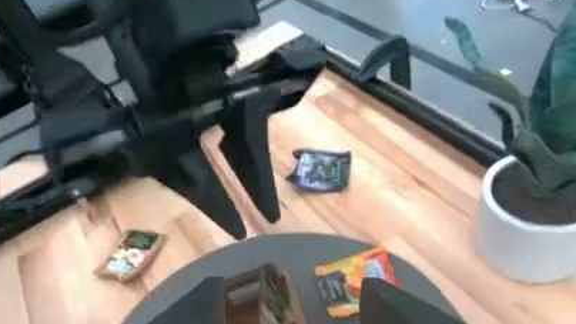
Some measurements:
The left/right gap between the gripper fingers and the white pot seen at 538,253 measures 226 millimeters right.
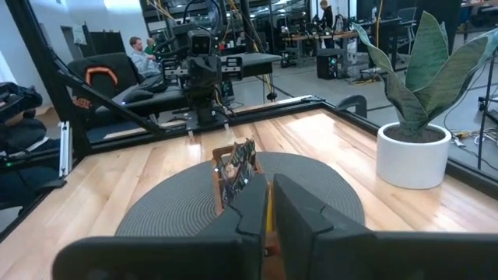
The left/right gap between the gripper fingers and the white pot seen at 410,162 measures 226 millimeters right.
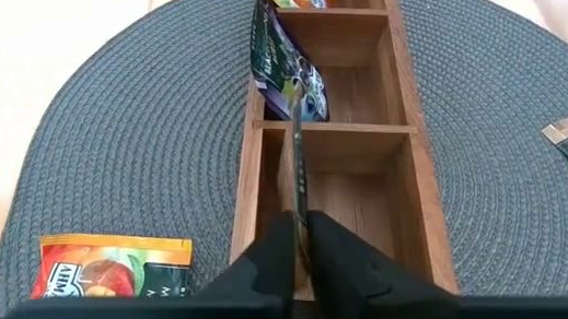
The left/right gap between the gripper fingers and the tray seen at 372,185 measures 44 millimeters right.
